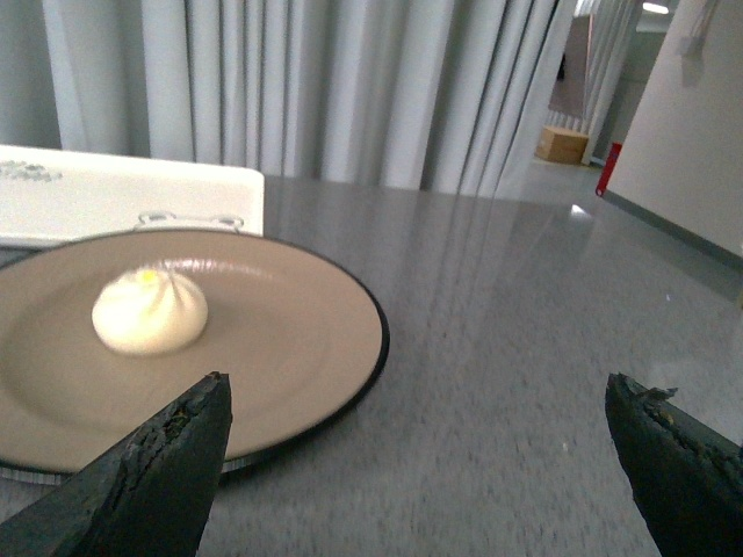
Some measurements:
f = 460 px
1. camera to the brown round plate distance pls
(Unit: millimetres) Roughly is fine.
278
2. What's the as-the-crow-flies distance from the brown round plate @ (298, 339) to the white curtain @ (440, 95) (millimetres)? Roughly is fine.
531
